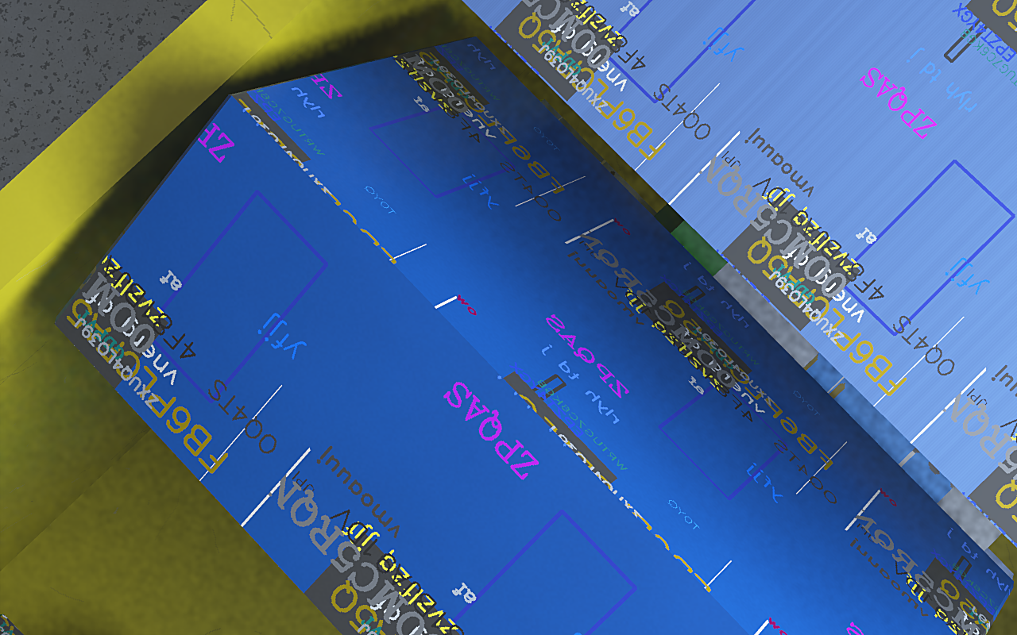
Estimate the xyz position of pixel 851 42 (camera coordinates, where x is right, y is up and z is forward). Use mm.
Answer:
(55, 44, 350)

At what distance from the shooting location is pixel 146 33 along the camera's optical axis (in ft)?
2.04

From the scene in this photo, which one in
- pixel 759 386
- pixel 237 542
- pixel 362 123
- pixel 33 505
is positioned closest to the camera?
pixel 362 123

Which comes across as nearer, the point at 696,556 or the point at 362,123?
the point at 696,556

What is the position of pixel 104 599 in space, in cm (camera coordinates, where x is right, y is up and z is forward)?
(-11.2, -7.8, 59.9)

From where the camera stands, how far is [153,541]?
60.1 cm

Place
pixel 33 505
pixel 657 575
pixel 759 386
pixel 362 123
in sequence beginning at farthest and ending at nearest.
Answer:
pixel 33 505 > pixel 759 386 > pixel 362 123 > pixel 657 575

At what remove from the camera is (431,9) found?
471 millimetres

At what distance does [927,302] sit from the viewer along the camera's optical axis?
34.2 cm

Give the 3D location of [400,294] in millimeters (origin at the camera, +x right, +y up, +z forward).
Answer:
(-18, 4, 366)

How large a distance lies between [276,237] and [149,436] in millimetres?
243

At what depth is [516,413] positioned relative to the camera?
14.27 inches

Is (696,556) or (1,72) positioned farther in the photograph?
(1,72)

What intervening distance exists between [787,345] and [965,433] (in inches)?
4.55

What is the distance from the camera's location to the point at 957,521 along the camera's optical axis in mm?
461

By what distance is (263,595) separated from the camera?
1.965ft

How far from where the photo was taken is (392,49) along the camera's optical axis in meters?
0.47

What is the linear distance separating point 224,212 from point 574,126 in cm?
25.1

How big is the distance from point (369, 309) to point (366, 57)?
0.11 meters

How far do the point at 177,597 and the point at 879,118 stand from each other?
313 mm

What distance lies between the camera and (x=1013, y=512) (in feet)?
1.10

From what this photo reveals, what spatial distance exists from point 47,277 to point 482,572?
0.10 metres
